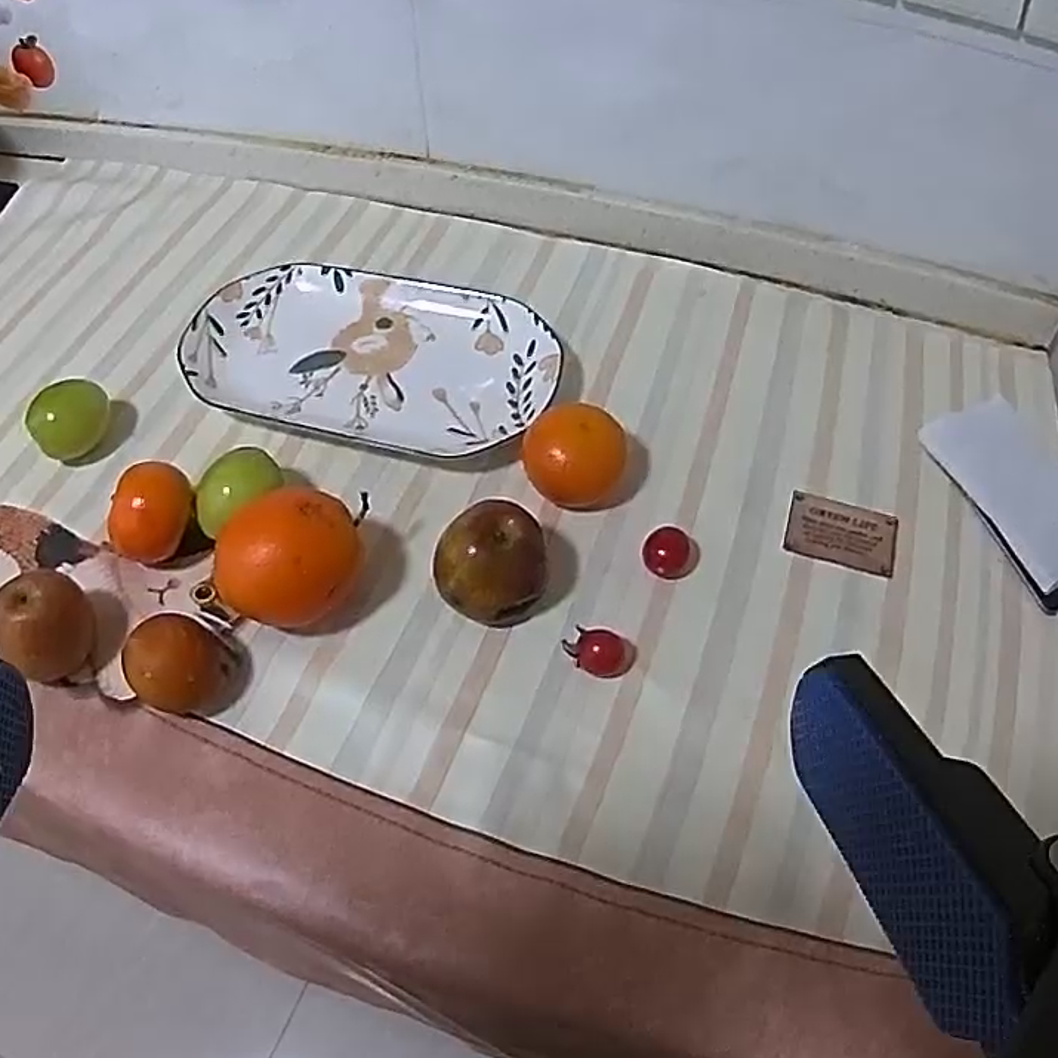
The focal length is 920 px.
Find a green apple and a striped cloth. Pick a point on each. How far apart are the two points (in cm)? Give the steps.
Green apple: at (241, 487), depth ~ 54.8 cm
Striped cloth: at (715, 728), depth ~ 46.3 cm
Gap across the image ~ 29.8 cm
Depth gap = 54.8 - 46.3 = 8.5 cm
Straight-line distance = sqrt(gap across the image**2 + depth gap**2) = sqrt(29.8**2 + 8.5**2) = 31.0 cm
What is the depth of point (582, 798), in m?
0.444
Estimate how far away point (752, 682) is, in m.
0.479
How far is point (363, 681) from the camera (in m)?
0.504
